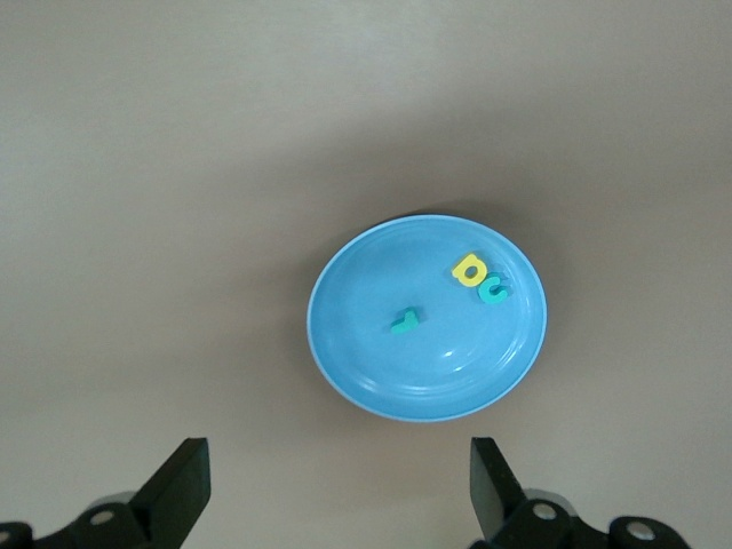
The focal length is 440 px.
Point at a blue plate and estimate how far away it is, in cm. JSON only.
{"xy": [407, 342], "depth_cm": 39.6}
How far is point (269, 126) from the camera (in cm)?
32.7
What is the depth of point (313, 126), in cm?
32.7
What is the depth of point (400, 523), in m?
0.51
